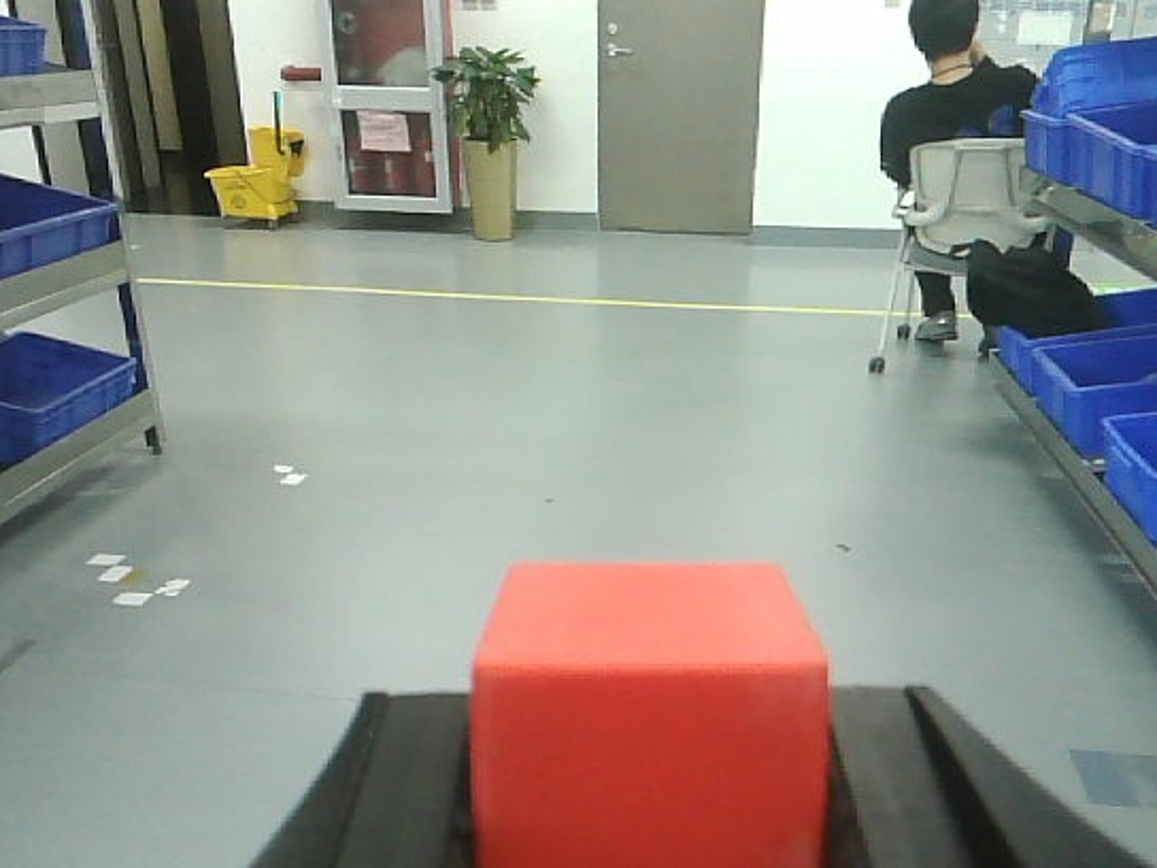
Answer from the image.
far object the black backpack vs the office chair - the office chair
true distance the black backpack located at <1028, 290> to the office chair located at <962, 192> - 29.3 in
